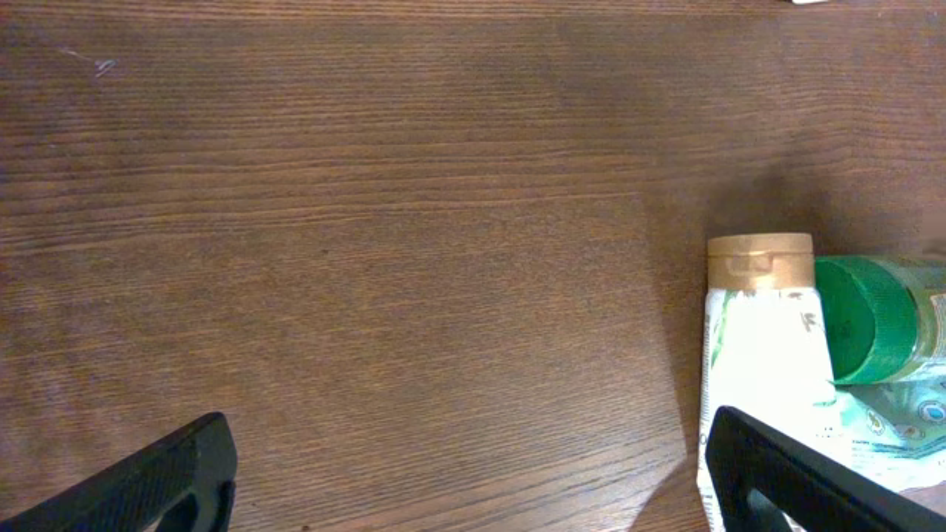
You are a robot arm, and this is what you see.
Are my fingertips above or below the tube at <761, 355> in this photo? In the photo, the fingertips are below the tube at <761, 355>.
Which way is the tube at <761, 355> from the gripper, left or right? The answer is right.
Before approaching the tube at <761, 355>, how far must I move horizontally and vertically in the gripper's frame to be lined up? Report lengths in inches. The gripper should go 5.5 in to the right and 2.7 in down.
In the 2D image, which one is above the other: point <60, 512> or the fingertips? The fingertips appear above point <60, 512> in the 2D image.
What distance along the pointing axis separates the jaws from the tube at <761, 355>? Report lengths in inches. 4.6 in along the approach axis.
